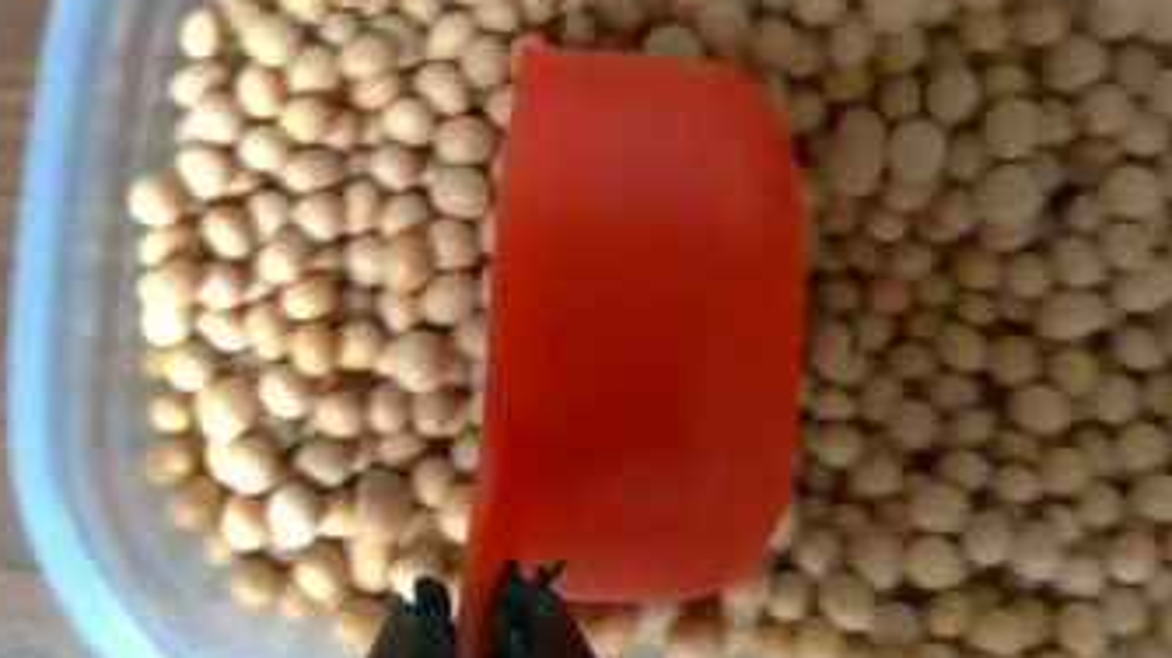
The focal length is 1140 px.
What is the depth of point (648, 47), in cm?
13.7
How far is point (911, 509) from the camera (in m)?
0.143
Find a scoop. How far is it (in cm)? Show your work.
Location: (645, 299)
Opposite edges: (620, 599), (670, 62)
Apparent size = √((670 − 620)² + (599 − 62)²) = 539 px
Actual size ≈ 5.7 cm
Distance from the camera = focal length × actual size / apparent size = 1140 × 5.7 / 539 = 12.1 cm
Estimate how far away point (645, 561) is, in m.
0.115
